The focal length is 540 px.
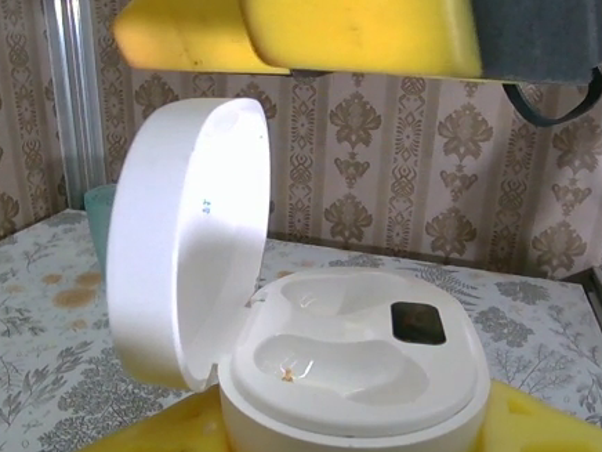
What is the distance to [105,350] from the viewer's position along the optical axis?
1.597 feet

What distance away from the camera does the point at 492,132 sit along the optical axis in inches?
25.50

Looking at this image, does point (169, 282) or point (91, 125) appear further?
point (91, 125)

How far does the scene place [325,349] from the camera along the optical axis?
3.01 inches

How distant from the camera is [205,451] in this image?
6.9cm

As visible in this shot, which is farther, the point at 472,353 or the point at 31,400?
the point at 31,400

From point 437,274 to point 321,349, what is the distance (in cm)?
58.5

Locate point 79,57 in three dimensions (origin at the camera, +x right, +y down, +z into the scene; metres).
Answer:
(-0.302, -0.231, 0.758)

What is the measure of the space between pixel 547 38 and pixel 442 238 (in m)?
0.640

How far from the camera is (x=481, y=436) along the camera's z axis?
0.227ft

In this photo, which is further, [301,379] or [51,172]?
[51,172]

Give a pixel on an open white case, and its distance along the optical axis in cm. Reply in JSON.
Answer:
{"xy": [358, 371], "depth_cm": 7.3}

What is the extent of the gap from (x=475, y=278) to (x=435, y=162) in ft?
0.517

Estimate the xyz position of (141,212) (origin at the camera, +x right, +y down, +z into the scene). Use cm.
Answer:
(-2.0, -0.2, 6.9)

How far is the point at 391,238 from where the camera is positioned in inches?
29.01

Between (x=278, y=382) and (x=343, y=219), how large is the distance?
0.683 m

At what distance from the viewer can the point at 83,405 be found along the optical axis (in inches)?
16.56

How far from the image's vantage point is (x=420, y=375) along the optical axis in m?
0.071
